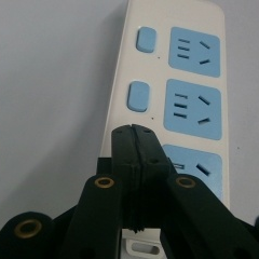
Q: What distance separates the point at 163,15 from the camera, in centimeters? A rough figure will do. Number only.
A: 16
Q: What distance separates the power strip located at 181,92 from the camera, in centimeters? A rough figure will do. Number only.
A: 14
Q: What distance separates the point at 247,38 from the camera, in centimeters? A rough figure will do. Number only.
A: 21
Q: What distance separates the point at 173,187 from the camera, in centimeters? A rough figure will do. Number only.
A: 7
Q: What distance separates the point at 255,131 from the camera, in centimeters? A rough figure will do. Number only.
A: 18
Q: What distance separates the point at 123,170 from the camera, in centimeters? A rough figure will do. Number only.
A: 8
